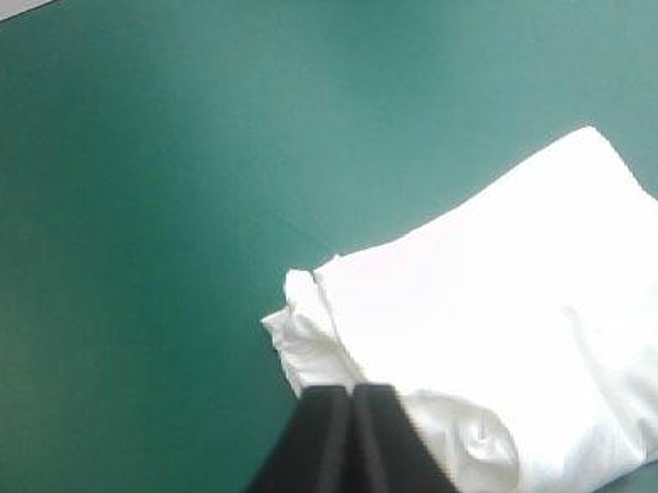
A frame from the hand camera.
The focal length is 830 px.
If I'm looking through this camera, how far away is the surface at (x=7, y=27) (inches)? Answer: 24.4 in from the camera.
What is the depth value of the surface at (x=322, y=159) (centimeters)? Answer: It's 52.9 cm away.
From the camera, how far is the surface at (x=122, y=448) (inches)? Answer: It's roughly 18.4 in from the lens.
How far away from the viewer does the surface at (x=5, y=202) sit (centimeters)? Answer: Maybe 55.2 cm.
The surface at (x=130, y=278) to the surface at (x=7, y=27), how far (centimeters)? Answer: About 23.9 cm, straight-line.
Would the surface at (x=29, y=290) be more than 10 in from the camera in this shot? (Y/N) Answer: Y
